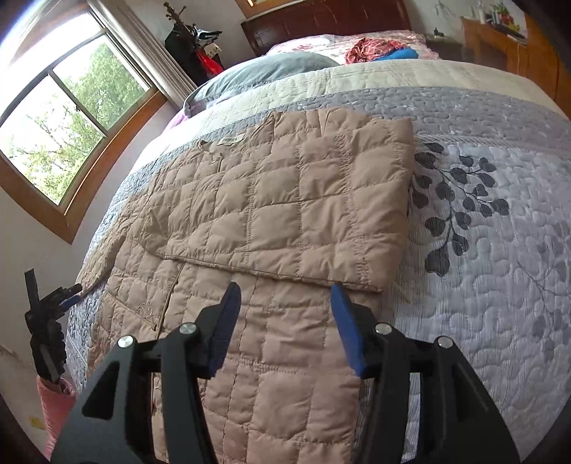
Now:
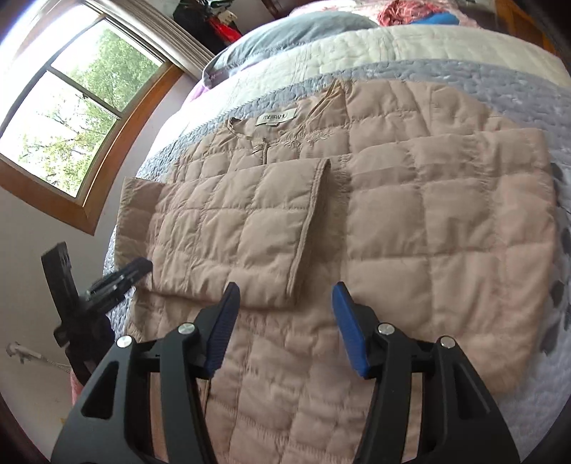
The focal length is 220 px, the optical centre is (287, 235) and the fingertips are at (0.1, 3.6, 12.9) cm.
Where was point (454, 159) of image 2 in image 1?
[323, 149]
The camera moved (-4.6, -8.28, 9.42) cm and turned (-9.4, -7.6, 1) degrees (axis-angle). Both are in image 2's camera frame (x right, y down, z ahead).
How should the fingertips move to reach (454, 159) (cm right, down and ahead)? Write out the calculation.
Same point in image 1: (323, 149)
Lens distortion: too large to triangulate
Depth by eye ≈ 11.6 cm
Right of the camera ≈ 11.9 cm
Down from the camera ≈ -5.4 cm
Offset = (right, down, depth) − fingertips = (11.9, -5.4, 11.6) − (0.1, 3.6, 12.9) = (11.8, -9.0, -1.3) cm
If I closed now, would that point be between the fingertips? no
